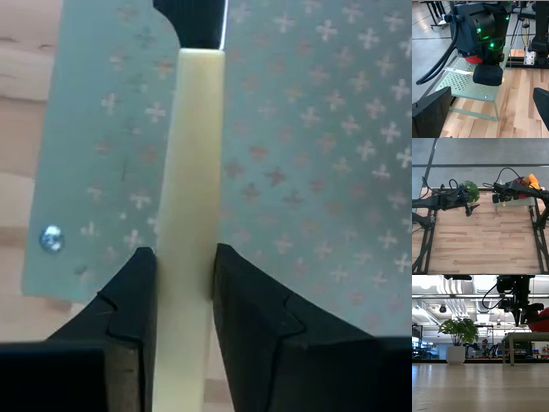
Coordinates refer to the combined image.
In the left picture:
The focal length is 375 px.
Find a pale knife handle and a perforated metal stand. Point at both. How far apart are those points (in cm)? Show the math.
Pale knife handle: pixel (190, 196), depth ≈ 10.4 cm
Perforated metal stand: pixel (341, 172), depth ≈ 13.8 cm
Gap in the image plane ≈ 6.0 cm
Depth gap = 13.8 - 10.4 = 3.4 cm
Total distance = √(gap in the image plane² + depth gap²) = √(6.0² + 3.4²) = 6.9 cm
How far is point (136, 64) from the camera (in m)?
0.134
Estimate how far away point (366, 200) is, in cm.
13.9
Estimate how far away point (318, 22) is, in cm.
13.3
